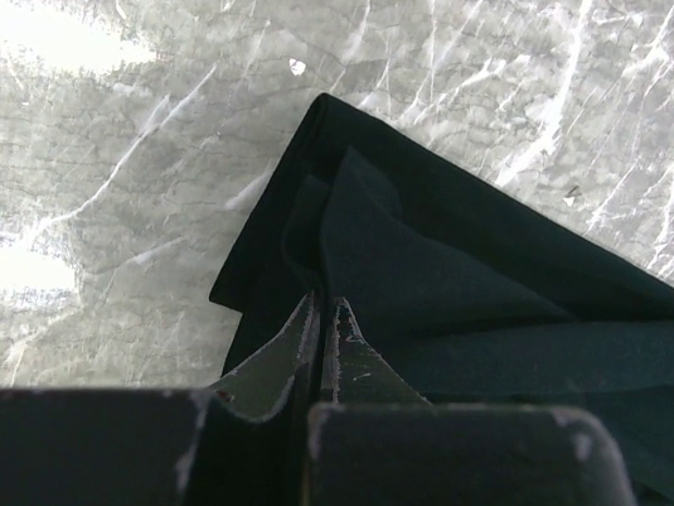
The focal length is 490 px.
depth at the spot at (x=489, y=49) = 9 inches
depth reading for the spot at (x=124, y=371) = 9 inches
the spot at (x=547, y=78) distance to camera = 10 inches
the spot at (x=539, y=141) or the spot at (x=287, y=353) farther away = the spot at (x=539, y=141)
depth at the spot at (x=552, y=303) = 11 inches
the spot at (x=570, y=43) camera range = 10 inches
